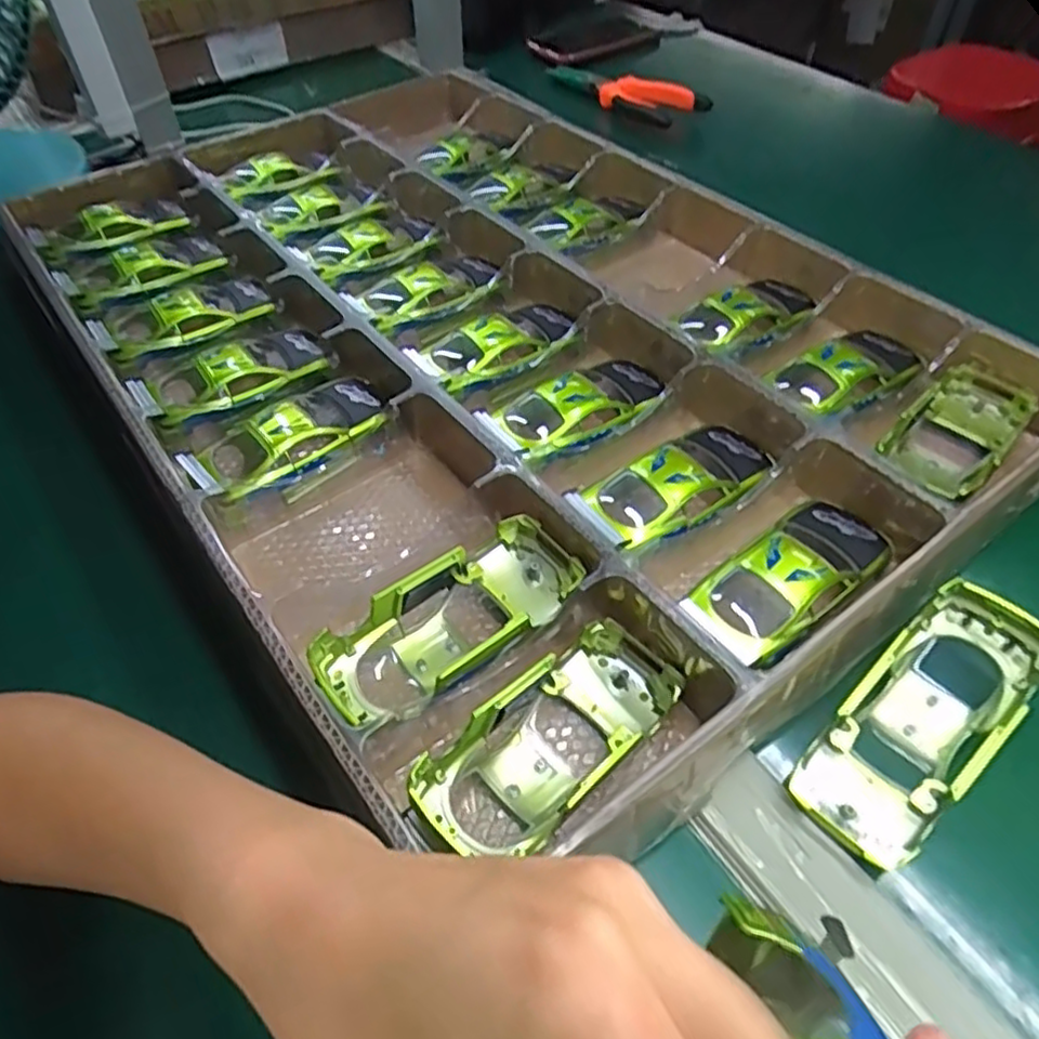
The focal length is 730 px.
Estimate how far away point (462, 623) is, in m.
0.33
